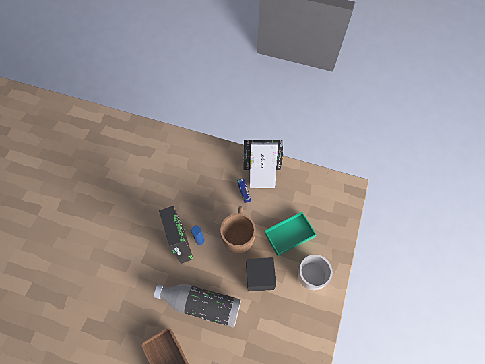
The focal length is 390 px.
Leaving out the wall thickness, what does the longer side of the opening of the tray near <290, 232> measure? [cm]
10.5

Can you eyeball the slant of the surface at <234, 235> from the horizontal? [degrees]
0

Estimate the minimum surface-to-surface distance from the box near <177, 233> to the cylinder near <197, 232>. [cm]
1.8

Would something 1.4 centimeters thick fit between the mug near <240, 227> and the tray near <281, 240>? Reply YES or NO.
YES

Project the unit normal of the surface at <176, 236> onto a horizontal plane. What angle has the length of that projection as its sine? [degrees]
0

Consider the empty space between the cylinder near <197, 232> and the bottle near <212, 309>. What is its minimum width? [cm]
10.4

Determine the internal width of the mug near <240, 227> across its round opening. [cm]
7.4

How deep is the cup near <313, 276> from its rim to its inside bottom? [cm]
5.2

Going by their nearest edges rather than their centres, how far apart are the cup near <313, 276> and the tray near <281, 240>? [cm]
4.2

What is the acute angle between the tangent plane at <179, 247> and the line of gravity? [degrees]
0

